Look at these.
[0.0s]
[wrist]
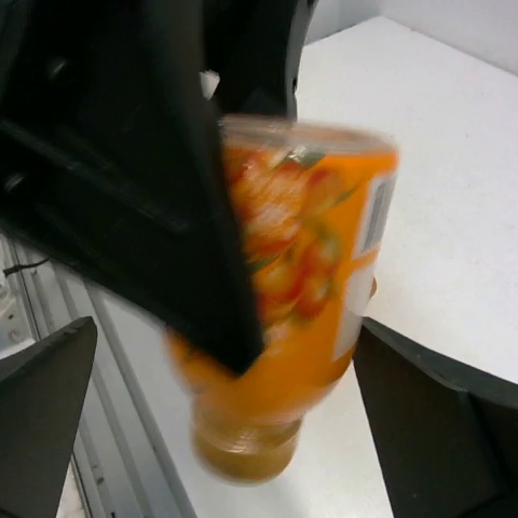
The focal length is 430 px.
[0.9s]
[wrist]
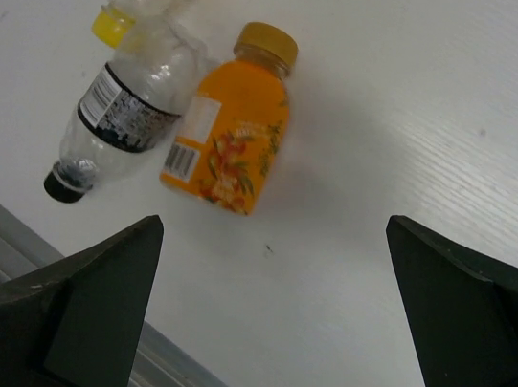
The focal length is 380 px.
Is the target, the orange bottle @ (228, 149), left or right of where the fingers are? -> Left.
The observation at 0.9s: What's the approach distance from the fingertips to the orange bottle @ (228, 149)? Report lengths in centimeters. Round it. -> 7 centimeters.
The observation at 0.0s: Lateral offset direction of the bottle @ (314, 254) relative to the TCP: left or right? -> Right.
